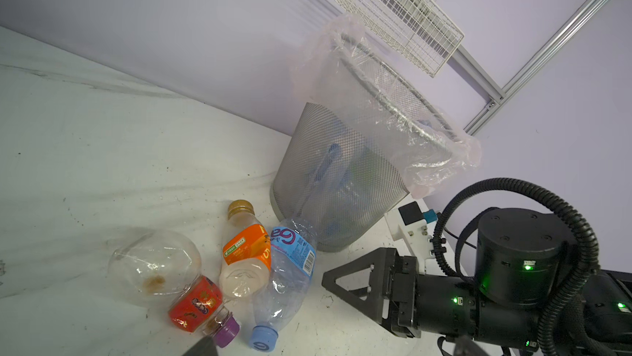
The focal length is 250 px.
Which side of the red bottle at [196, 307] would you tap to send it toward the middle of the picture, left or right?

left

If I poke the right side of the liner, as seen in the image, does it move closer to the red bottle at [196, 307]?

yes

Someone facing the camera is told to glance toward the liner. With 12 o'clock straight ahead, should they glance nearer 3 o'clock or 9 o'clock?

9 o'clock

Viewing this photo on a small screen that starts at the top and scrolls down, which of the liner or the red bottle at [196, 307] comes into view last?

the red bottle

